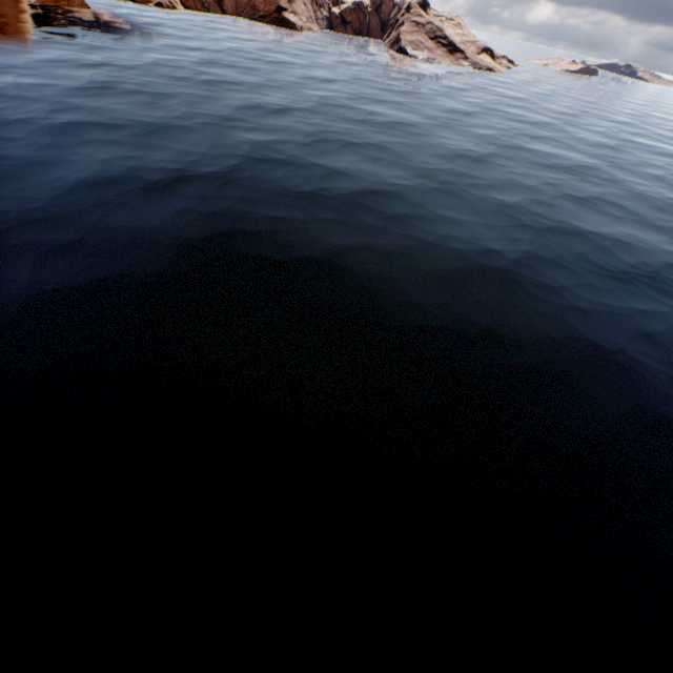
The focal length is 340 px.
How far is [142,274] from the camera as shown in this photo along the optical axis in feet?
44.5

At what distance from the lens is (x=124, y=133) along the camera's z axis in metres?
23.4

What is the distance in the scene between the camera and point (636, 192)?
32281 millimetres

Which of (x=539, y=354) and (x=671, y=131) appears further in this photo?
(x=671, y=131)

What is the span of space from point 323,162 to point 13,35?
141 ft

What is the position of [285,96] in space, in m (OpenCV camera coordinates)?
(-5.70, -26.84, 37.59)

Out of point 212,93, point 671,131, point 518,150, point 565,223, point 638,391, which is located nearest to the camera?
point 638,391

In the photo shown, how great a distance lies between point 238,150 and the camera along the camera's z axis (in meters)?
24.3

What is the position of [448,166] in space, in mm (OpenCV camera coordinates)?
(9698, -14707, 29141)

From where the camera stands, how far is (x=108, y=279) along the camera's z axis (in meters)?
13.1

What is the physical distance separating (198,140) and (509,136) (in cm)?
3622

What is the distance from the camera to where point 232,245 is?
16.0 meters

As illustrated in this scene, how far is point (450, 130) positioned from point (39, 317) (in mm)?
41941

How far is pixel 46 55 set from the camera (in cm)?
3425

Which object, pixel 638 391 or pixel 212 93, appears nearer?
pixel 638 391

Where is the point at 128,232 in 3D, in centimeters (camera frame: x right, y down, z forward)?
(-953, -475, 1544)

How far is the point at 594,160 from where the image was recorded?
38.9 metres

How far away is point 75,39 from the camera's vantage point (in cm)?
4106

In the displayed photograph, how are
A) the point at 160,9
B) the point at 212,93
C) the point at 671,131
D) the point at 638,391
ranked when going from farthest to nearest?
the point at 160,9
the point at 671,131
the point at 212,93
the point at 638,391

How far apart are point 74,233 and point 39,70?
95.3ft

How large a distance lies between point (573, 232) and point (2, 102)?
135ft

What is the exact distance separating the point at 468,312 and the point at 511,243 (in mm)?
8645
